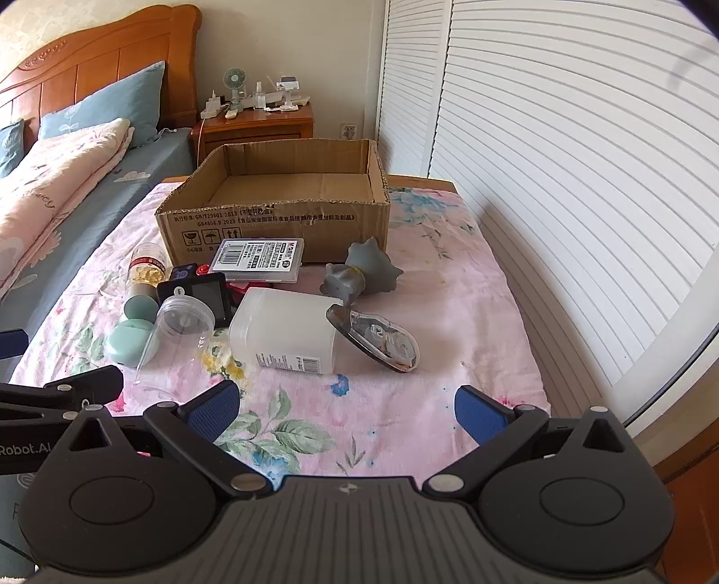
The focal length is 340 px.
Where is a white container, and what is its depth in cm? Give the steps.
Position in the image: (281, 329)
Edges: (278, 368), (290, 291)
Span in the image = √((290 − 278)² + (368 − 291)²) = 78 px
Real span ≈ 6.3 cm
Depth = focal length × real span ÷ span in the image = 340 × 6.3 ÷ 78 = 27.5 cm
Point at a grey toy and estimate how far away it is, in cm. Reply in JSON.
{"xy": [368, 270], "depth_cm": 31.2}
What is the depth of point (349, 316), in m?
0.252
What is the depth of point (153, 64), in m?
0.947
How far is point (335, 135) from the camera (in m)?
1.537
